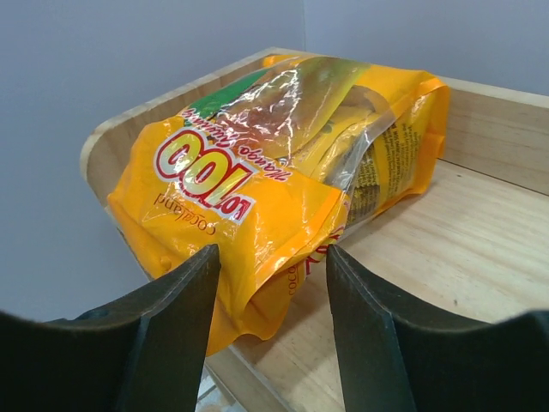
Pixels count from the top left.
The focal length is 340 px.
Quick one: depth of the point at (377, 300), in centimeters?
8.5 centimeters
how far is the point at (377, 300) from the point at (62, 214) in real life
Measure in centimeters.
31.3 centimeters
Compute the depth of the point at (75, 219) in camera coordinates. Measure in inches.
12.4 inches
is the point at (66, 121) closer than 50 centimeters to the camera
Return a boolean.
true
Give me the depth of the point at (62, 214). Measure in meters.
0.306 meters
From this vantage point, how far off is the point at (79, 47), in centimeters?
24.8 centimeters
